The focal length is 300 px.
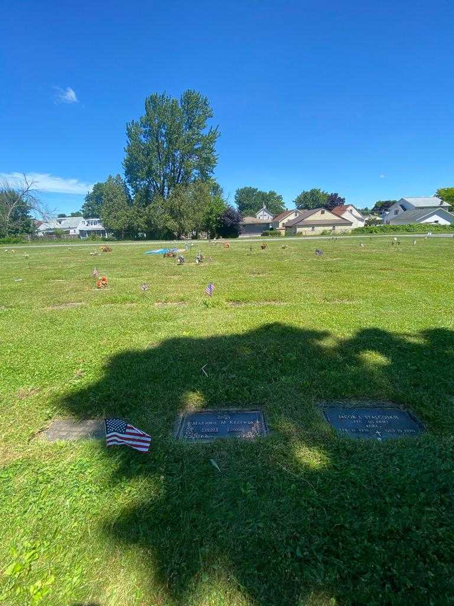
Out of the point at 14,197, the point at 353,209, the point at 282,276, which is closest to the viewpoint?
the point at 282,276

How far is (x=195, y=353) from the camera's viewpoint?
3.94m

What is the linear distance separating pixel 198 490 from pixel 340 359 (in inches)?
93.5

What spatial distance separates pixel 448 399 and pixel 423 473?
44.6 inches

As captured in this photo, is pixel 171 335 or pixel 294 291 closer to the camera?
pixel 171 335

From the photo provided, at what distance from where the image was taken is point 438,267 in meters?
10.5

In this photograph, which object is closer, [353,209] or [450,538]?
[450,538]

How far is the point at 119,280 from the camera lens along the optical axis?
958 cm

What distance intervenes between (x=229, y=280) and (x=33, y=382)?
6.38 meters

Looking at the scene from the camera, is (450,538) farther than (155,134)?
No

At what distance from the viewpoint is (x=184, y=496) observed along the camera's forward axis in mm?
1902

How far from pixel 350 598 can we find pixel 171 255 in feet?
54.9

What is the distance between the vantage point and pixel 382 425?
2516 millimetres

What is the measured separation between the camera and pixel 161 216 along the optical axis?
42031 mm

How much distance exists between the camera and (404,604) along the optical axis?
1.35 meters

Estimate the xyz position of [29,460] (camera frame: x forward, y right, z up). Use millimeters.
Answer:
(2229, -1483, -1177)

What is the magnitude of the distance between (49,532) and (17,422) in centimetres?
130

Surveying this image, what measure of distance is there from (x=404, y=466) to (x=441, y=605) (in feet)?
2.67

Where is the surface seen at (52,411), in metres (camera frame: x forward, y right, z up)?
(2.82, -1.65, -1.03)

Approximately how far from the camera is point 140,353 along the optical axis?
3994 mm

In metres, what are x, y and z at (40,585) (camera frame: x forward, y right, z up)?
(1.45, -0.91, -1.38)

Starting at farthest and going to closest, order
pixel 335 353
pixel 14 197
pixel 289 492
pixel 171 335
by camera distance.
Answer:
pixel 14 197 → pixel 171 335 → pixel 335 353 → pixel 289 492

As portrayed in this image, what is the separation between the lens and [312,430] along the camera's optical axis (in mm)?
2428
